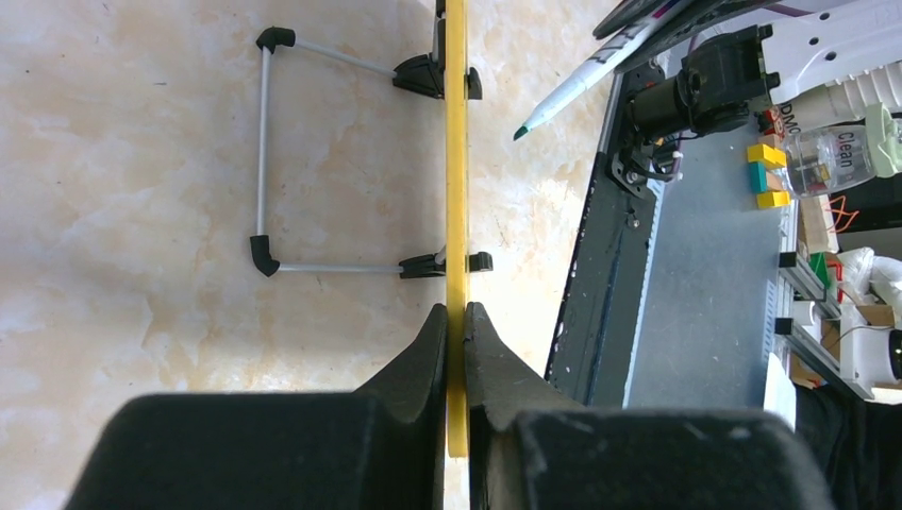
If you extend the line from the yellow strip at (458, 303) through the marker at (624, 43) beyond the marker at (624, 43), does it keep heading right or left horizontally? right
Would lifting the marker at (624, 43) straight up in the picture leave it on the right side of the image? yes
